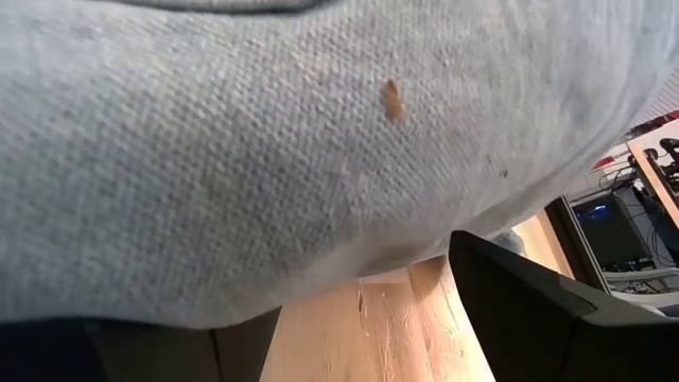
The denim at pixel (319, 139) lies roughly 6.3 cm from the fingertips.
